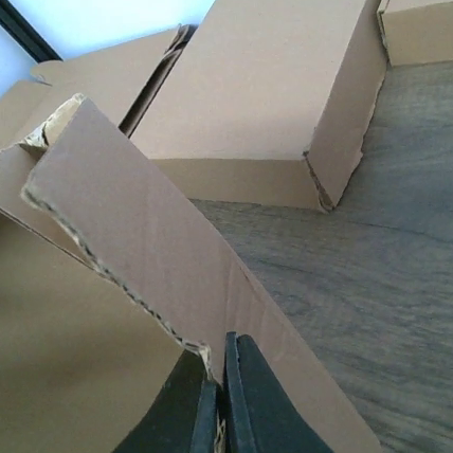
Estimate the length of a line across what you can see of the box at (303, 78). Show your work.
True size ≈ 19.4 cm
Endpoints: (174, 67), (380, 85)
Size in the image = √((380 − 174)² + (85 − 67)²) = 207 px
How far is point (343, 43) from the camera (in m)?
0.306
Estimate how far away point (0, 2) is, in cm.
68.5
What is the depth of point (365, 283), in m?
0.262
